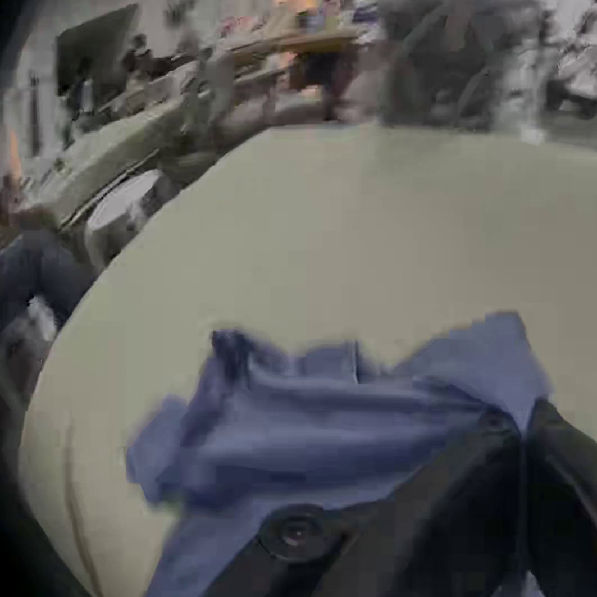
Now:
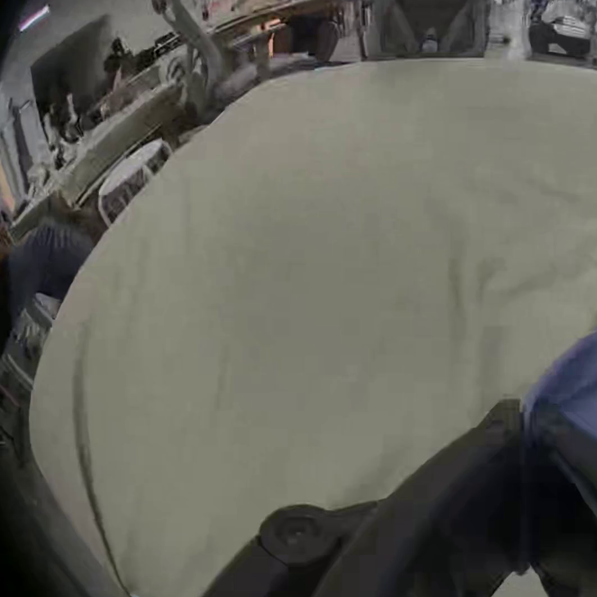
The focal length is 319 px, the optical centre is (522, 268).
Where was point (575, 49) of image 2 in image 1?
[587, 107]
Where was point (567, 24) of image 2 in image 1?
[581, 83]
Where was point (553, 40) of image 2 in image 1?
[566, 97]
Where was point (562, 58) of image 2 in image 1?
[573, 119]
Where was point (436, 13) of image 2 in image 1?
[450, 74]
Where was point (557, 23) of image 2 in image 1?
[571, 82]
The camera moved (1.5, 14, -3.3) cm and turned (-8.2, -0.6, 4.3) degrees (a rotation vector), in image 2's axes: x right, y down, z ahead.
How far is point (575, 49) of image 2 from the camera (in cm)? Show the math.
Same point in image 1: (587, 107)
Lens distortion: too large to triangulate
Depth by eye ≈ 295.2 cm
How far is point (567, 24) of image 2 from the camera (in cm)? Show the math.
Same point in image 1: (581, 83)
Lens distortion: too large to triangulate
Depth by eye ≈ 291.7 cm
